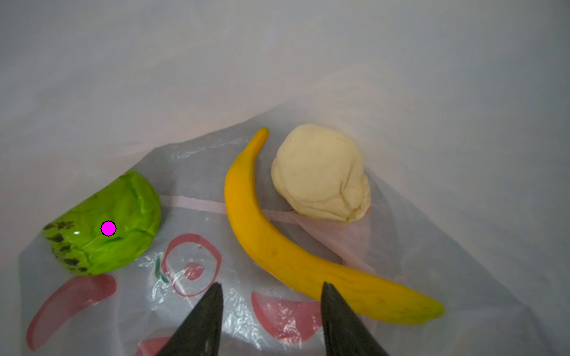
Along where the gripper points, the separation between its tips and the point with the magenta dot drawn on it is 54 millimeters.
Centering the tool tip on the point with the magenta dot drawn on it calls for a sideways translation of 118 millimeters to the left.
